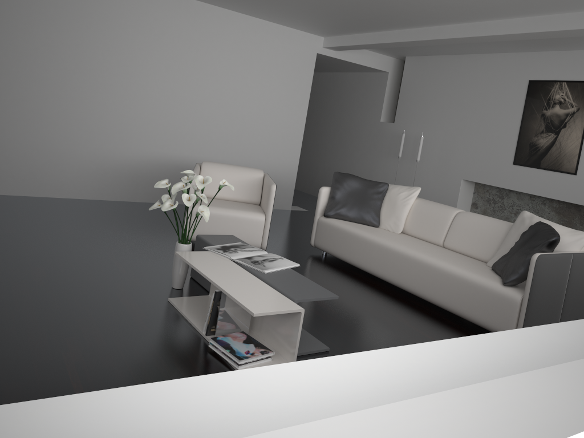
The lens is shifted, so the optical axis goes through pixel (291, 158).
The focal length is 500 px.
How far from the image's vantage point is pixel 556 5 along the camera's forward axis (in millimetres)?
4064

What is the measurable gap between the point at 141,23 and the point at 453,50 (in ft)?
12.8

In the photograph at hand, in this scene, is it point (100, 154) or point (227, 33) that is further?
point (227, 33)

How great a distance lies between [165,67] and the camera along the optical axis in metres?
5.96

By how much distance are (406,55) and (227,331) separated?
5.70 metres

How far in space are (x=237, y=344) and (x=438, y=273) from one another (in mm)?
1774

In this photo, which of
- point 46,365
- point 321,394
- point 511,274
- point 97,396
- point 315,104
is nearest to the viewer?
point 97,396

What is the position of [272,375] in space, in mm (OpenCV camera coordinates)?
(-26, 290, 671)

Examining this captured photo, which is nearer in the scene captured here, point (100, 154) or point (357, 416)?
point (357, 416)

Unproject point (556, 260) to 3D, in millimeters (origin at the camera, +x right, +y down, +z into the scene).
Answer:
(1727, 666, 3273)

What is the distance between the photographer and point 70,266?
11.3 ft

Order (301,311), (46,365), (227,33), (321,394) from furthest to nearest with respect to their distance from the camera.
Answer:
(227,33)
(301,311)
(46,365)
(321,394)

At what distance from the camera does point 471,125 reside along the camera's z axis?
6.47m

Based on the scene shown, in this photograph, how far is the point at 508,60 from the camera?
6120 millimetres

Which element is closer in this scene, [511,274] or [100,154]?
[511,274]

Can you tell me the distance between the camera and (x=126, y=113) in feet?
19.0

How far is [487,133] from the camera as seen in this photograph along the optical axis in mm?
6257

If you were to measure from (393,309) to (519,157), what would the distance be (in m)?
3.12

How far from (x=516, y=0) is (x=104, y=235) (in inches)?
157

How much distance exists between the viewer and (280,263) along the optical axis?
10.5 feet

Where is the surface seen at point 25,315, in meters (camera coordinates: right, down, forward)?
(-1.39, 0.82, 2.63)

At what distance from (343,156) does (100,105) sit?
4.26 meters

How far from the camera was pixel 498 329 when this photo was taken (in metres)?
3.29
